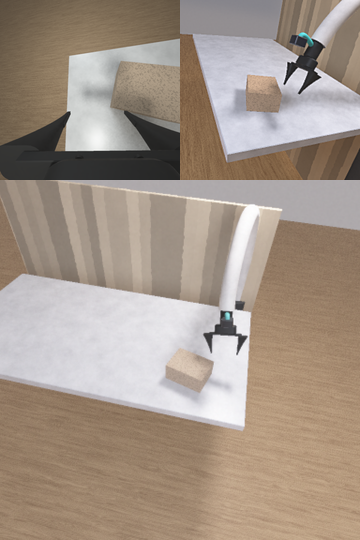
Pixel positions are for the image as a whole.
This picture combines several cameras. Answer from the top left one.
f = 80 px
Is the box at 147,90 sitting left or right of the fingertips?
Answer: right
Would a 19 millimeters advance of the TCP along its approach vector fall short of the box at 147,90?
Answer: yes
